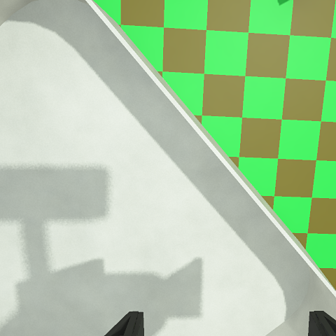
Based on this photo, what's the distance between the bin at pixel (78, 189) and the point at (293, 39)? I need it in meters. Round it.

~0.19 meters.

Compute the depth of the bin at pixel (78, 189) in camera coordinates. I need it in meters. Round it.

~0.28 meters.

what is distance of the point at (175, 132) to the camera
I need it in meters. Round it.

~0.27 meters.

Depth to the point at (157, 68), please. I need it in meters. Round it.

~0.26 meters.

